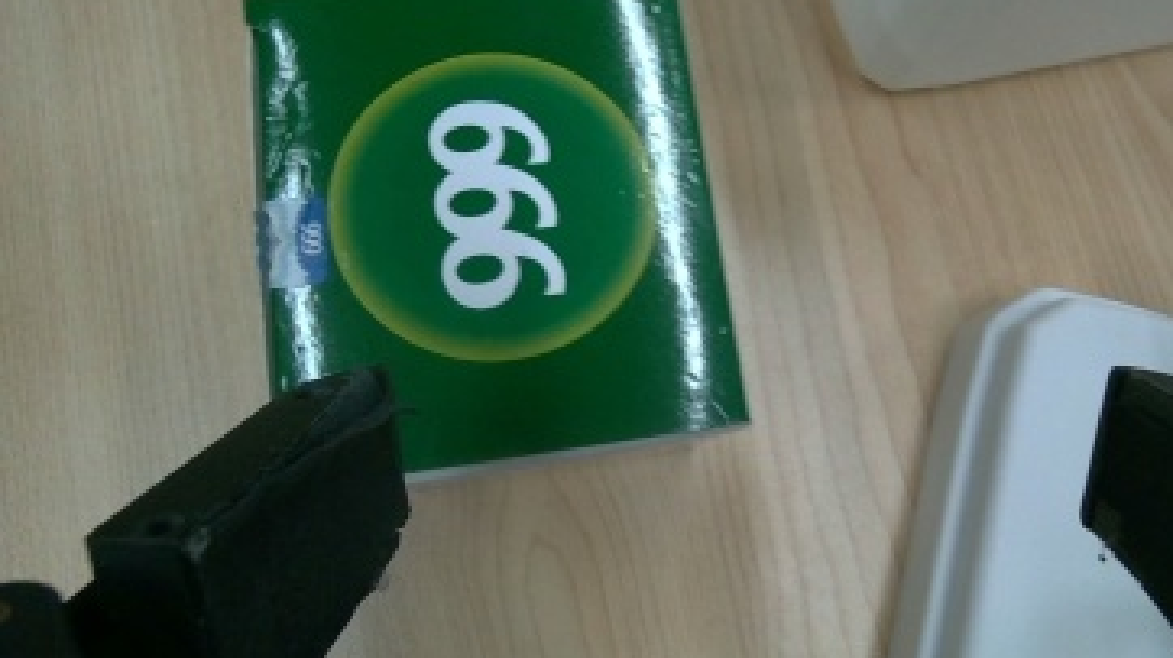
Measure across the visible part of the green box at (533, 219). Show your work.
Actual size ≈ 7.5 cm
Opposite edges: (259, 244), (711, 204)
Size in pixels = √((711 − 259)² + (244 − 204)²) = 454 px
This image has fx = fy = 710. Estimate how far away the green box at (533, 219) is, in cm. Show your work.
Distance = focal length × actual size / size in pixels = 710 × 7.5 / 454 = 11.7 cm
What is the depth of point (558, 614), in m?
0.179
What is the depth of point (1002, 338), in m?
0.184
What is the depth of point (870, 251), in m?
0.205
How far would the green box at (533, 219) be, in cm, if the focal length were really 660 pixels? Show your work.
Distance = focal length × actual size / size in pixels = 660 × 7.5 / 454 = 10.9 cm
